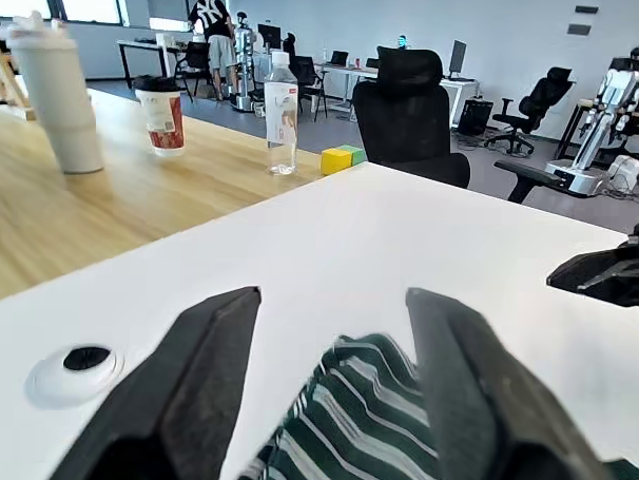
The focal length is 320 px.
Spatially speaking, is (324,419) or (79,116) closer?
(324,419)

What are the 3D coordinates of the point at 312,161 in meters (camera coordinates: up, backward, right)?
(0.186, -0.781, -0.016)

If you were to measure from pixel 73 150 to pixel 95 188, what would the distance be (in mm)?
89

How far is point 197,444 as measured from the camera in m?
0.06

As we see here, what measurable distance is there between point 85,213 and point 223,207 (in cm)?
18.5

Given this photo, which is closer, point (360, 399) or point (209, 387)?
point (209, 387)

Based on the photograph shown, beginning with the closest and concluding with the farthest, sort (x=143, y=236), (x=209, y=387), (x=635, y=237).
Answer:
(x=209, y=387), (x=635, y=237), (x=143, y=236)

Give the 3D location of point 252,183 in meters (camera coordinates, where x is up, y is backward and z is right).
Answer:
(0.109, -0.628, -0.130)

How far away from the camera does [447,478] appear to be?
65 mm

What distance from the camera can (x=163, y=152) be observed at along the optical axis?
702 mm

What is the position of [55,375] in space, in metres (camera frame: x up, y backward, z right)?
(-0.103, -0.237, -0.201)

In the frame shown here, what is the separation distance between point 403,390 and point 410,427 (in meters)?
0.03

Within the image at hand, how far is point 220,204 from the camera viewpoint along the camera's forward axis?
527 mm

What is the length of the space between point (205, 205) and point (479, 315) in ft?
1.64

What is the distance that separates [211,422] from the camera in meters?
0.06

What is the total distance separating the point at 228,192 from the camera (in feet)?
1.88

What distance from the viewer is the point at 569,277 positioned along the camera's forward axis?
0.694 feet

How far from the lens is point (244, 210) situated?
50.2 cm

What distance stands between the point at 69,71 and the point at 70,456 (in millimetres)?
662

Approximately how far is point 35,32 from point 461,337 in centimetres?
71.4

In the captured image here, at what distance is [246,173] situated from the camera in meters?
0.67

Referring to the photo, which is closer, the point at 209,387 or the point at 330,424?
the point at 209,387

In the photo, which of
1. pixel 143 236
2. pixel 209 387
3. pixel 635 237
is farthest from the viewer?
pixel 143 236
